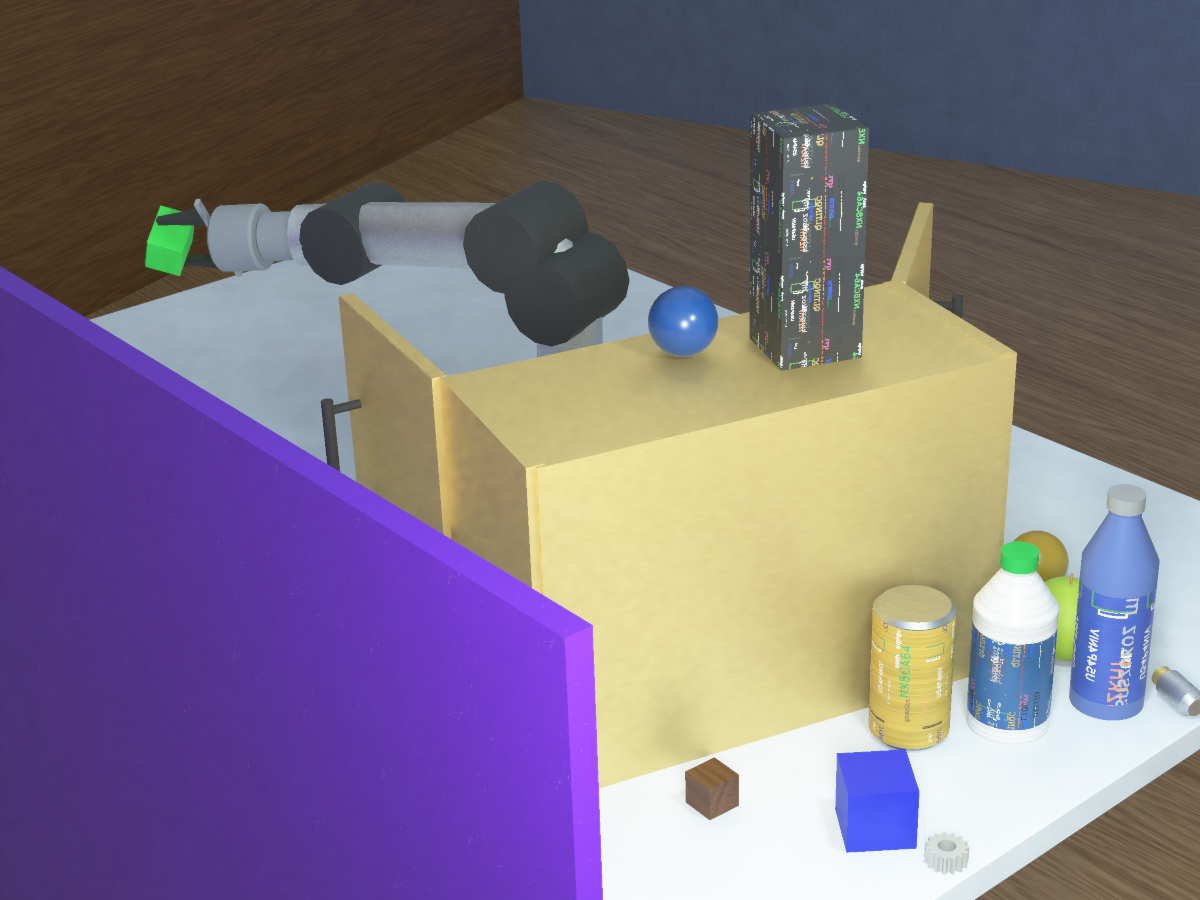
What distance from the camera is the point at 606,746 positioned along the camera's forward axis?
157.3 cm

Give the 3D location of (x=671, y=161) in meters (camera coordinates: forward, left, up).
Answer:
(5.330, -0.191, 0.771)

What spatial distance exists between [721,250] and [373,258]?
8.633 ft

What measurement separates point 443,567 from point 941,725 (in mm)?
598

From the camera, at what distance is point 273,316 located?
2.472 meters

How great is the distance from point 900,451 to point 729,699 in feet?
0.795

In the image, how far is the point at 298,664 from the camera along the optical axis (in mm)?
1369

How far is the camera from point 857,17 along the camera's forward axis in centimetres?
524.3

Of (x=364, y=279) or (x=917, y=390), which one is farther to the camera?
(x=364, y=279)

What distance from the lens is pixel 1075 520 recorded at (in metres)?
1.951

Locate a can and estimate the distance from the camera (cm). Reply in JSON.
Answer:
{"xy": [911, 667], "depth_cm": 157.9}

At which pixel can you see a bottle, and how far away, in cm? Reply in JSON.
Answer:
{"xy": [1115, 611], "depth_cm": 160.2}

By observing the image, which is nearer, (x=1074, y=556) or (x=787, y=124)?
(x=787, y=124)

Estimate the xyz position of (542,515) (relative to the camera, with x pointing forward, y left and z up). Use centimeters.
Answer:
(145.8, 4.2, -4.8)

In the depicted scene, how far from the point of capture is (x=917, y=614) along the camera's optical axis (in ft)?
5.170

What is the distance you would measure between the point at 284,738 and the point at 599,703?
0.258 meters

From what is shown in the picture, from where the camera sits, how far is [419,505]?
1.683 metres

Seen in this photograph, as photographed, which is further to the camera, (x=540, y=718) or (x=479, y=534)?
(x=479, y=534)

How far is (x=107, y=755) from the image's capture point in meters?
1.734
